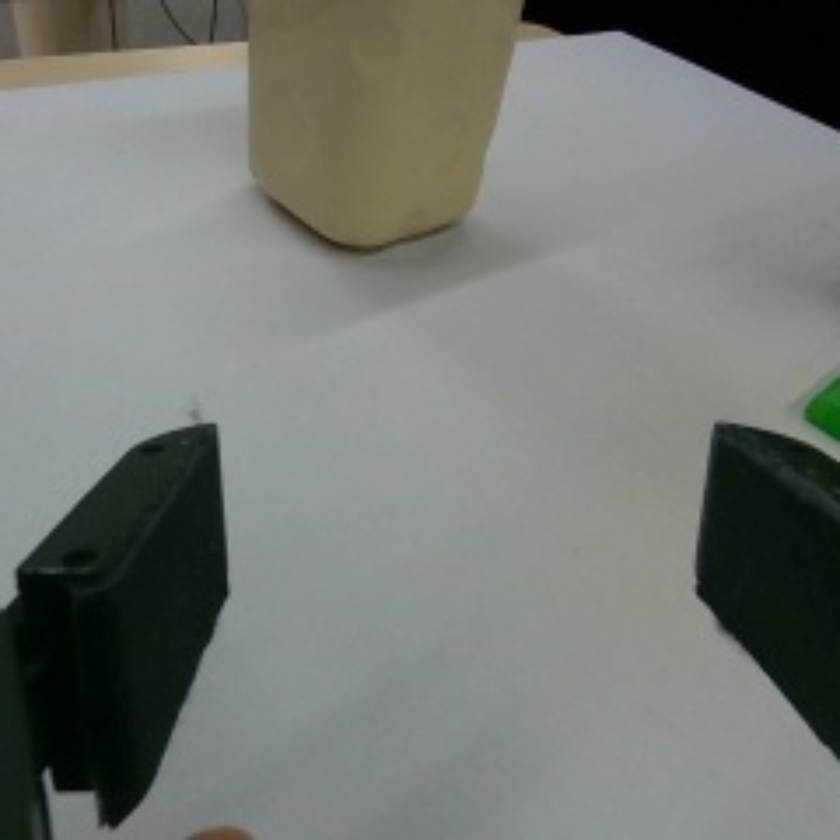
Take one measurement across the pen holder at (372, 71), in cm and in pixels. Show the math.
Physical span ≈ 9.9 cm
Opposite edges: (250, 124), (495, 124)
Apparent span = 495 - 250 = 245 px
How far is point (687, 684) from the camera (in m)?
0.192
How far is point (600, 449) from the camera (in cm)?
25.3
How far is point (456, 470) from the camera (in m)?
0.235
